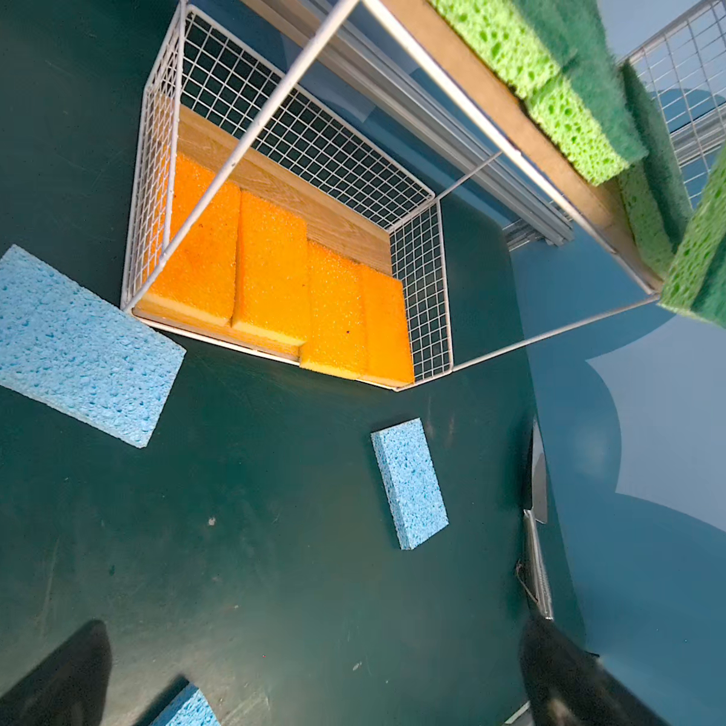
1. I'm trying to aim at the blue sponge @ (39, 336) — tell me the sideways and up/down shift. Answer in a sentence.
The offset is 16.6 centimeters left and 0.4 centimeters up.
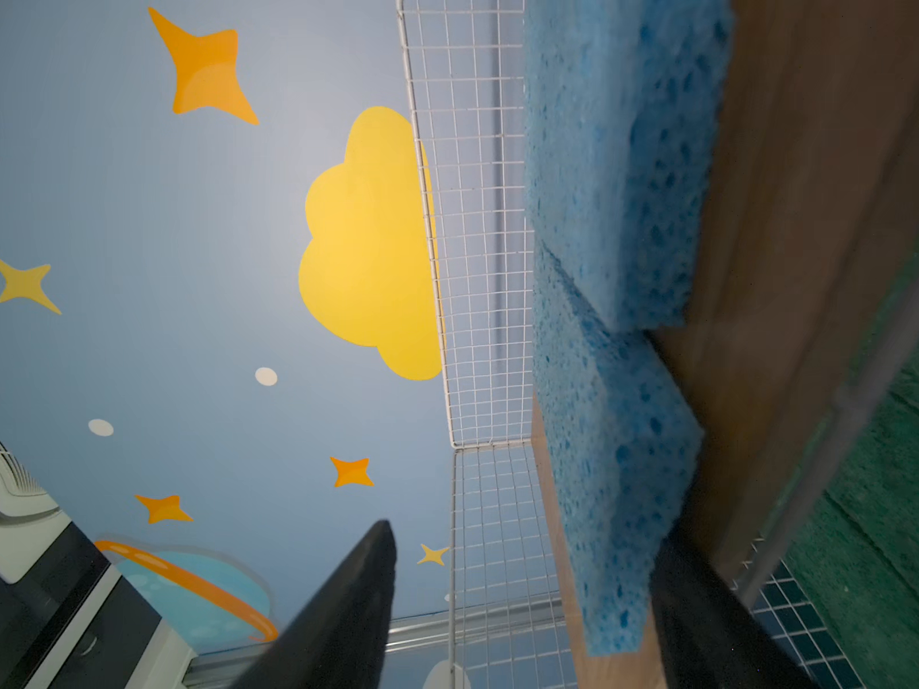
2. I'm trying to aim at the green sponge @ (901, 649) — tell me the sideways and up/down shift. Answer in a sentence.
The offset is 18.6 centimeters right and 12.3 centimeters down.
